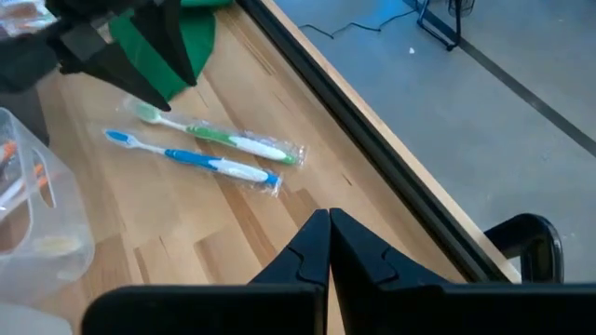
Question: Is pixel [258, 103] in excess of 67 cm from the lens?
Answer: No.

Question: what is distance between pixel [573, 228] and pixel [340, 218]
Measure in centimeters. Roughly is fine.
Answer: Around 153 cm.

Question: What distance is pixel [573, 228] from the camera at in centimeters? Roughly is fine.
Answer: Around 118 cm.

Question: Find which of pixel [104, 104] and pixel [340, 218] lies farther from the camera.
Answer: Pixel [104, 104].

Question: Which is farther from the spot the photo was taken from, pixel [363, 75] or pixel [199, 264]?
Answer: Pixel [363, 75].

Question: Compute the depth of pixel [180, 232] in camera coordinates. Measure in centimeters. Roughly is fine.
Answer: Around 27 cm.

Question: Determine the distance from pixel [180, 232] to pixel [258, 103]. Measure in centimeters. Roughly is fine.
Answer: Around 16 cm.

